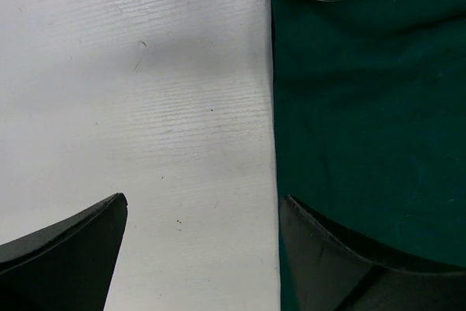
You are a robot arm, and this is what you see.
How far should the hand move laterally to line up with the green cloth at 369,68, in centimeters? 11.5 cm to the right to line up with the green cloth at 369,68.
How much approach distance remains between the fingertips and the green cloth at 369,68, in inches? Still 4.4 in.
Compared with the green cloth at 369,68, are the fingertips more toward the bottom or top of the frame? The fingertips are closer to the bottom edge than the green cloth at 369,68.
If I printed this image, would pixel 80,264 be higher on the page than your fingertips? No.
